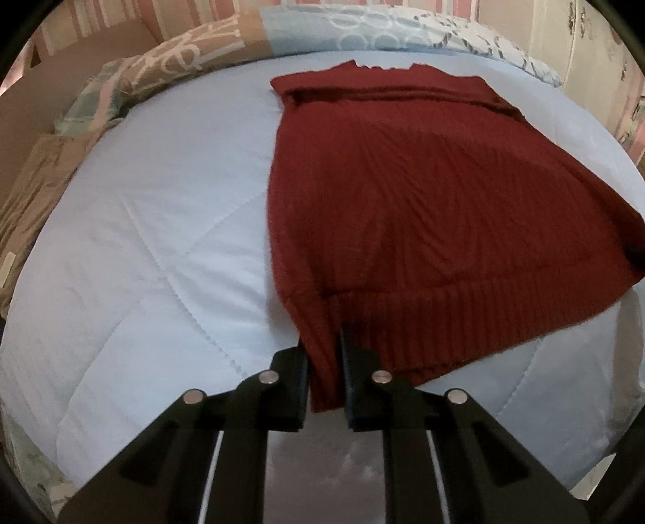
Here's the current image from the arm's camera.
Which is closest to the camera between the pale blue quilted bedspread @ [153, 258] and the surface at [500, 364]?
the surface at [500, 364]
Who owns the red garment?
I can't tell from the photo who owns it.
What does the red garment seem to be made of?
It seems to be made of a soft ribbed knit, perhaps wool or a similar yarn.
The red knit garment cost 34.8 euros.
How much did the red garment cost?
It cost 34.8 euros.
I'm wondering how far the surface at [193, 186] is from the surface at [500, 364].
around 30.4 cm
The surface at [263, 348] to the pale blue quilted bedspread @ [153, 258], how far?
around 13.2 cm
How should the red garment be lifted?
Grip it gently and lift slowly so the knit doesn't stretch or snag.
